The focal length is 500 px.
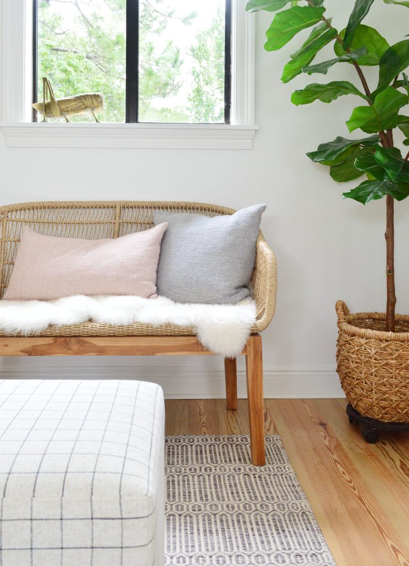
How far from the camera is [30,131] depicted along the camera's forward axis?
2145 millimetres

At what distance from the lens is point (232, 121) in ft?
7.33

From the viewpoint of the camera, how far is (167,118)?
2.32 m

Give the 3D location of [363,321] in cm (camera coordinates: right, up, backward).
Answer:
(65, -16, -201)

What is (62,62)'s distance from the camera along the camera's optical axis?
7.48 ft

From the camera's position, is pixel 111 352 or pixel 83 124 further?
pixel 83 124

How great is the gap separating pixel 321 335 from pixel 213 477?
3.24 feet

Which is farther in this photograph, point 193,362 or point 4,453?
point 193,362

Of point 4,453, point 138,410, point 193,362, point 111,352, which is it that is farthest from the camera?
point 193,362

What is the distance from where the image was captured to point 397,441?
1.81 meters

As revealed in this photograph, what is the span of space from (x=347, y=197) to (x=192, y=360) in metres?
0.99

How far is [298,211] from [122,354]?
1.08 metres

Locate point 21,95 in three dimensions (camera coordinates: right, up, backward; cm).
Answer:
(-80, 82, -217)

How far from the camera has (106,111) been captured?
7.56 ft

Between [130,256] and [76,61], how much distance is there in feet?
3.48

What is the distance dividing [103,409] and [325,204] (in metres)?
1.61

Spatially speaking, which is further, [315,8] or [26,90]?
[26,90]

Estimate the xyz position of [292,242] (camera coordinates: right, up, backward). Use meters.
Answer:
(0.40, 0.18, -2.24)

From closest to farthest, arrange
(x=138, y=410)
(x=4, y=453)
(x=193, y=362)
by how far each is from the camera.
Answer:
(x=4, y=453) < (x=138, y=410) < (x=193, y=362)

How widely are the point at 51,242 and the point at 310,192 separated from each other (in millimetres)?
1143

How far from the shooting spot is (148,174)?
221cm

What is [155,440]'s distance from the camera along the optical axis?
0.86m

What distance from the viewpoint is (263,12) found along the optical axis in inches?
84.3
